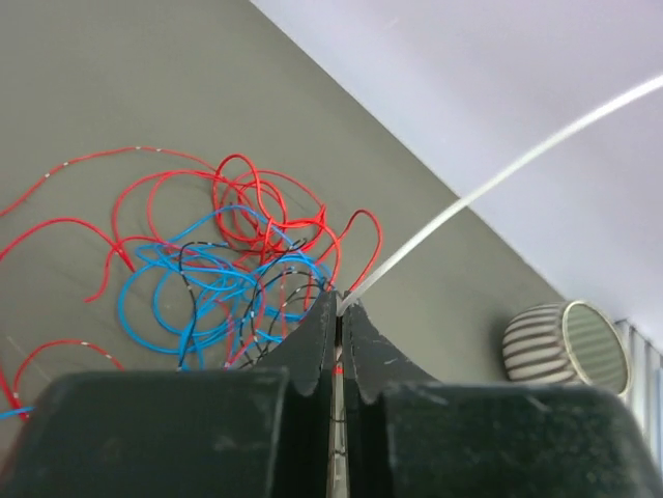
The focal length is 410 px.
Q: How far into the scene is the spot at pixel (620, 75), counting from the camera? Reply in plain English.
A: About 14.8 inches.
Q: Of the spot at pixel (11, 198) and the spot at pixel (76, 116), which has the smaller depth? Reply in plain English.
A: the spot at pixel (11, 198)
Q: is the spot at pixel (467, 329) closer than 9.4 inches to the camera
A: no
